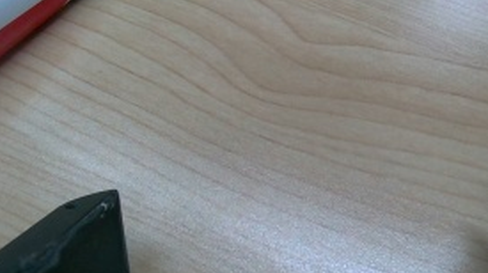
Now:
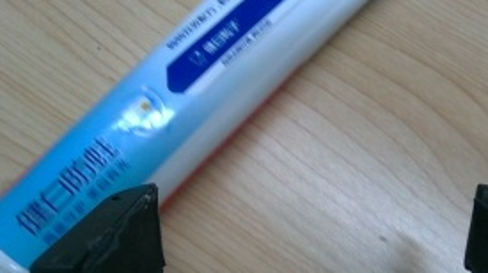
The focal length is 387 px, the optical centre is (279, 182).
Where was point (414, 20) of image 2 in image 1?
out of view
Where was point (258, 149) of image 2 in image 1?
[29, 74]
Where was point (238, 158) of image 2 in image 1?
[6, 85]
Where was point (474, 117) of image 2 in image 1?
[263, 17]
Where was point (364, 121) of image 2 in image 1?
[149, 34]
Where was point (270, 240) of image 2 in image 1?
[36, 158]
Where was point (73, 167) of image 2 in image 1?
out of view
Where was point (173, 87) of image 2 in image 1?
out of view
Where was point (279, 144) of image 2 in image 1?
[54, 66]
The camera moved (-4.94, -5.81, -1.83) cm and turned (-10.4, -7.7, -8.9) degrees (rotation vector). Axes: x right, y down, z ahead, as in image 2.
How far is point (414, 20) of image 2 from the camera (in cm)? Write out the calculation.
In image 1: out of view, so can't triangulate
Depth ≈ 15.7 cm
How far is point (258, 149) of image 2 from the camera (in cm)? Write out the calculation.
In image 1: (29, 74)
Lens distortion: small
Without the rotation = (29, 74) rotated by (10.4, 7.7, 8.9) degrees = (106, -30)
Shift in y = -30 - 149 = -179 px
Pixels from centre = -30 - 182 = -212 px
Depth = (focal length * move down - pixels from centre * move ahead) / shift = (387 * (-5.81) - (-212) * (-1.83)) / (-179) = (-2248.47 - 387.96) / (-179) = -2636.43 / (-179) = 14.7 cm
